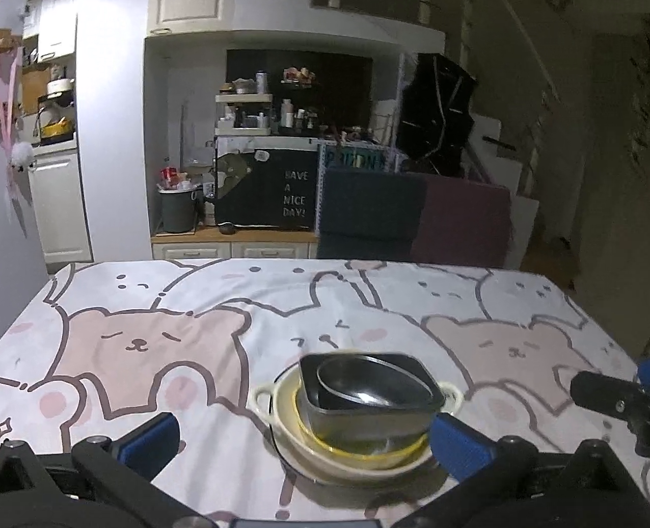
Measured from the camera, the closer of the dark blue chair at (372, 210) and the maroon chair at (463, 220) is the dark blue chair.
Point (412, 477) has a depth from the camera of 35.7 cm.
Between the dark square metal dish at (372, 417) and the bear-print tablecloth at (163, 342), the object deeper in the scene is the bear-print tablecloth.
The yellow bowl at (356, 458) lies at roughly 31.3 cm from the camera.
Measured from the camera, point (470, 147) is 226.8 cm away.
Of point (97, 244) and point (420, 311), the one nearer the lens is point (420, 311).
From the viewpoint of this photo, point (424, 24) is 192.3 cm away.
